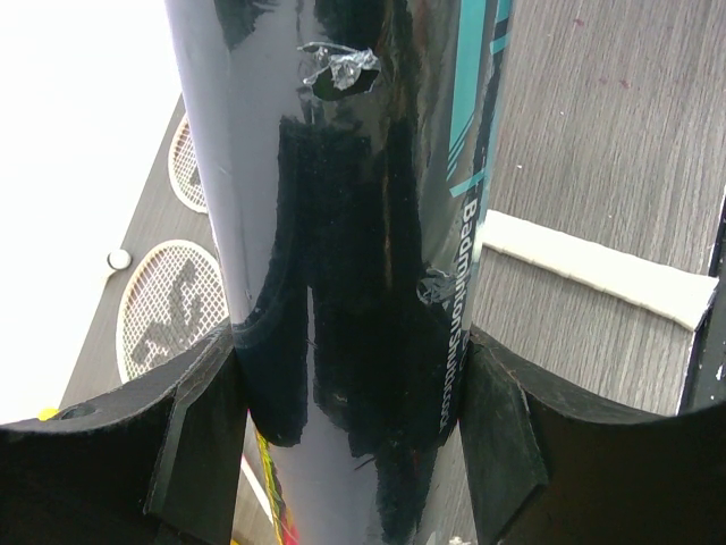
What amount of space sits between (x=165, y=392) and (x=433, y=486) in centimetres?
8.7

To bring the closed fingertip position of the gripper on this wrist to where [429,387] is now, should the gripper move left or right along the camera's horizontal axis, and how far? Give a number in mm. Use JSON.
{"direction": "right", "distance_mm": 19}

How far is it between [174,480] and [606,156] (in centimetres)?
32.6

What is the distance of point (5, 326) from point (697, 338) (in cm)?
76.0

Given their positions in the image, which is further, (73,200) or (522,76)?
(73,200)

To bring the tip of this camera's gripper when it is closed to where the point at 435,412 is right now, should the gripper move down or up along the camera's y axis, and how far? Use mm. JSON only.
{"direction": "down", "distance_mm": 18}

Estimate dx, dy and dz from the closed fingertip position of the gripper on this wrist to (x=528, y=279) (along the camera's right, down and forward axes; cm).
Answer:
(11.8, -1.5, 16.3)

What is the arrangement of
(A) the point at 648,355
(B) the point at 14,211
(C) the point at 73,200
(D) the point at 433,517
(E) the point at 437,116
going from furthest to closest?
(C) the point at 73,200 → (B) the point at 14,211 → (A) the point at 648,355 → (D) the point at 433,517 → (E) the point at 437,116

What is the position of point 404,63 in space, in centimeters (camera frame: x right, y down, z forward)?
(0.6, -3.3, 6.9)

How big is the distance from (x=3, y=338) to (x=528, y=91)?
2.318ft

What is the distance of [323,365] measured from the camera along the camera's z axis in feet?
0.33

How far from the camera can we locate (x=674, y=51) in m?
0.30

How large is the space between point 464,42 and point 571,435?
6.3 centimetres

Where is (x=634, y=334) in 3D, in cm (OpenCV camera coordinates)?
(16.4, 3.6, 26.7)

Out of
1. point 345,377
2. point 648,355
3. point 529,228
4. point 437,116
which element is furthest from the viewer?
point 529,228

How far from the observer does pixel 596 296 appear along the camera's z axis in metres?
0.28

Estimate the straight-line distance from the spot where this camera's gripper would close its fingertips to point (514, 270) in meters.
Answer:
0.20

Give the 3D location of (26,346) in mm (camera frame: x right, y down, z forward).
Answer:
(-475, 101, 619)

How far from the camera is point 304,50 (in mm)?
68

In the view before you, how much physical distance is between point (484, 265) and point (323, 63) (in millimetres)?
283

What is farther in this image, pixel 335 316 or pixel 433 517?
pixel 433 517

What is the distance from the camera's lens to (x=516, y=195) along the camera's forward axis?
334 mm

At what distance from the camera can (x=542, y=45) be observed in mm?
357

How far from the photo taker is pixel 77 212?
2.096 feet

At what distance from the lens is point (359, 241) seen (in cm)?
8.4

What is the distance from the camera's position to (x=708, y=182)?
26.7cm
